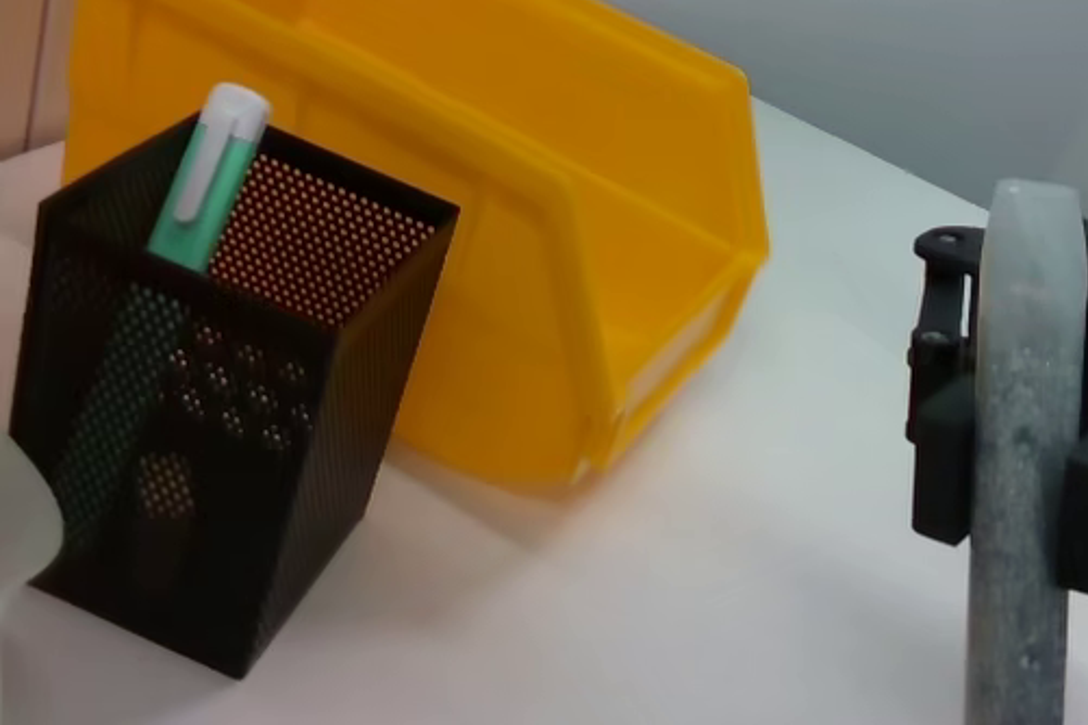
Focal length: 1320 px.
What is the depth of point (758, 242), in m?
0.488
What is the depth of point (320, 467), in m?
0.310
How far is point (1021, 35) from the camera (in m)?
0.883
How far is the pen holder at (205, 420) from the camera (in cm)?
32.5
